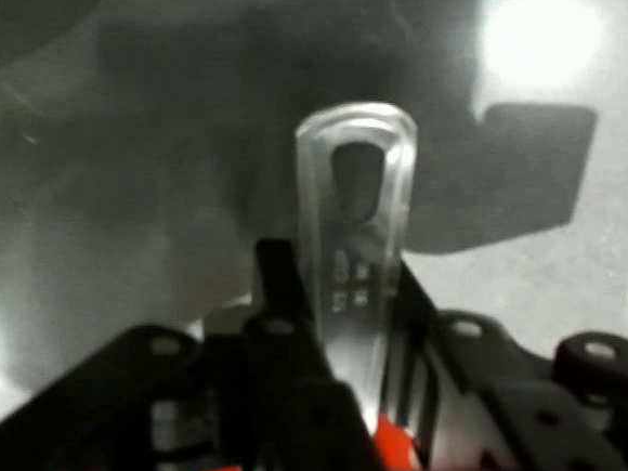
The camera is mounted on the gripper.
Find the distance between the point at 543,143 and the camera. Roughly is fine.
Roughly 19 cm from the viewpoint.
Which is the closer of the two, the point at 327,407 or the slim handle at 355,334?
Closer: the point at 327,407
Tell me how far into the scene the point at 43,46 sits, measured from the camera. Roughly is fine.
Somewhere near 16 cm.
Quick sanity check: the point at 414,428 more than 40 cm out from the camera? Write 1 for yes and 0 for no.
0
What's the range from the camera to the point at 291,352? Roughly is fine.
Approximately 12 cm.
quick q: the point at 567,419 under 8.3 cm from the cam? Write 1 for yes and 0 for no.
0
